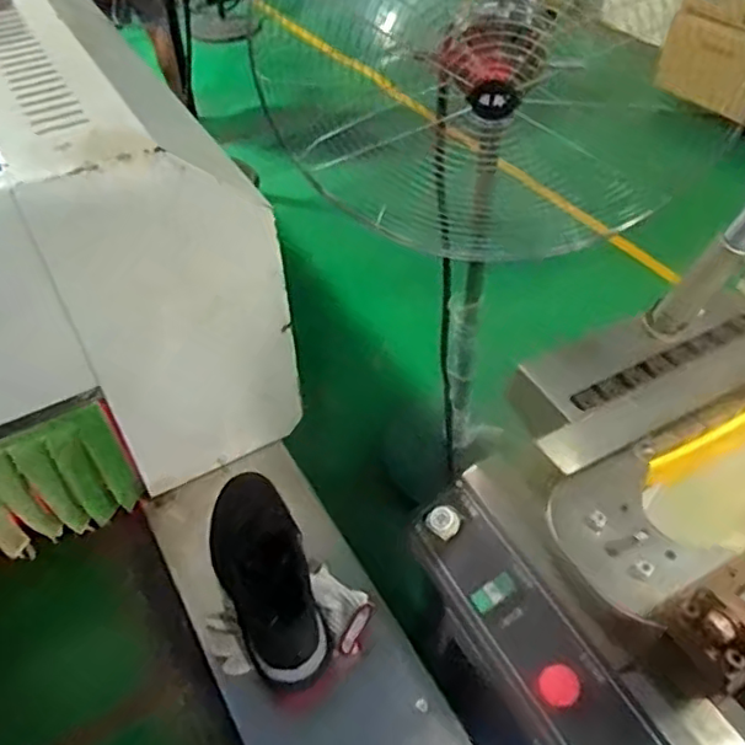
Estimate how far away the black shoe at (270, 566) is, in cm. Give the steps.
Edges: (235, 475), (298, 687)
True size across the line of sight ≈ 28.4 cm
Size in pixels = √((298 − 235)² + (687 − 475)²) = 221 px
Focal length ≈ 700 px
Depth = focal length × true size / size in pixels = 700 × 28.4 / 221 = 90.0 cm
